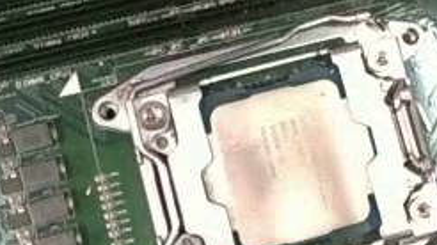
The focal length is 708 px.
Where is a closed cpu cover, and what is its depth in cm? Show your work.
Pixel: (173, 176)
Edges: (147, 198), (426, 134)
Size in pixels = sqrt((426 - 147)^2 + (198 - 134)^2) = 286 px
True size: about 8.3 cm
Depth = focal length * true size / size in pixels = 708 * 8.3 / 286 = 20.5 cm
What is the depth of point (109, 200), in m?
0.202
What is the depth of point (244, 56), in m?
0.208
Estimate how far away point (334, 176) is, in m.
0.203
